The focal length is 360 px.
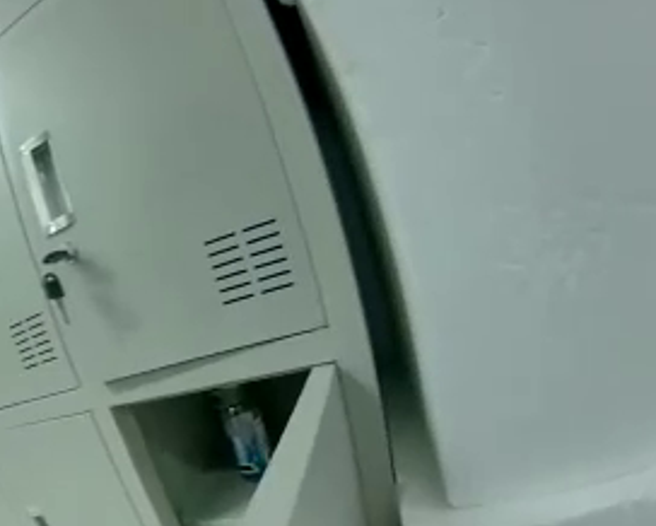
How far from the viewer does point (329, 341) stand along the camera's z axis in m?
0.321

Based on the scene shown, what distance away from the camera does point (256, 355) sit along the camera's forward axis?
0.324m

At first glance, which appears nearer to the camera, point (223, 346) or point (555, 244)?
point (555, 244)

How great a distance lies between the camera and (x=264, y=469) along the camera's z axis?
1.599 feet

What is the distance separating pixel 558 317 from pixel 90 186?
415mm

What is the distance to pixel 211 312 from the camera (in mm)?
322

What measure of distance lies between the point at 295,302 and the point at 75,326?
23.8cm

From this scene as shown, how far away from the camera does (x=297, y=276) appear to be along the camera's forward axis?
12.62 inches

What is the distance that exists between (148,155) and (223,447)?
46.9 cm

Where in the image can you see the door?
[302, 466]

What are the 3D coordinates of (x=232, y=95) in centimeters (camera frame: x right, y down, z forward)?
(-7.6, -15.0, 31.9)

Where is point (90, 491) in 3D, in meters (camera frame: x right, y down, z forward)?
(-0.309, 0.292, 0.348)

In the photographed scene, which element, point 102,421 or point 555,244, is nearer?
point 555,244

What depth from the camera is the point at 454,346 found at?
0.265 metres

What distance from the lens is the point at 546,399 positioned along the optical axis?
260 millimetres

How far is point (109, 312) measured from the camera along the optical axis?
323 millimetres

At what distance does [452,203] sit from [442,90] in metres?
0.077

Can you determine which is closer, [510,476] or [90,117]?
[510,476]
